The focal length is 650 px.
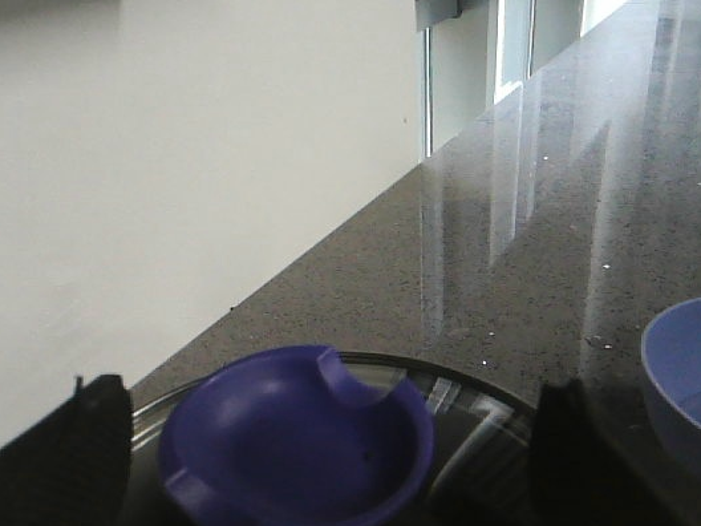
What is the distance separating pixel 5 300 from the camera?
1.200 feet

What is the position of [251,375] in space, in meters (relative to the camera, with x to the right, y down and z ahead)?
(-0.025, 0.028, 0.166)

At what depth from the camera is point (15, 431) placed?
388mm

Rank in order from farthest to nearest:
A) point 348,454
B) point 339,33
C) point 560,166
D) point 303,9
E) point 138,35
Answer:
point 560,166 → point 339,33 → point 303,9 → point 138,35 → point 348,454

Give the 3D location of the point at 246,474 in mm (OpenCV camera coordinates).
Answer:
(-23, 46, 146)

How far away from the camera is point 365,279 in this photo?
562 millimetres

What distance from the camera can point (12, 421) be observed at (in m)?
0.385

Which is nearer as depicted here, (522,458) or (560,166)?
(522,458)

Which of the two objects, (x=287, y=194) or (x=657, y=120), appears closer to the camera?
(x=287, y=194)

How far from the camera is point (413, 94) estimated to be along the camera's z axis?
741mm

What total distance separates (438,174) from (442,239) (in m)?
0.150

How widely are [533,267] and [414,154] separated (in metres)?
0.259

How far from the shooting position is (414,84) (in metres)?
0.736

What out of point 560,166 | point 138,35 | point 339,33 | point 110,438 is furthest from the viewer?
point 560,166

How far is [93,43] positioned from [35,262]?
0.436 feet

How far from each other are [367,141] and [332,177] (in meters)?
0.069

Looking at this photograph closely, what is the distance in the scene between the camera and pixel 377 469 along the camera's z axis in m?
0.145

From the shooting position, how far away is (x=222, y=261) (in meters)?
0.514

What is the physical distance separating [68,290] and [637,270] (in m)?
0.436

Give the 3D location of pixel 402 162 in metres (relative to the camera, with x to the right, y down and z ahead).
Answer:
(0.061, -0.116, 0.753)

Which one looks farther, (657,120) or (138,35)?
(657,120)

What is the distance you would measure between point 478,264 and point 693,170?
11.98 inches

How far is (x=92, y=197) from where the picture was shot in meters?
0.399
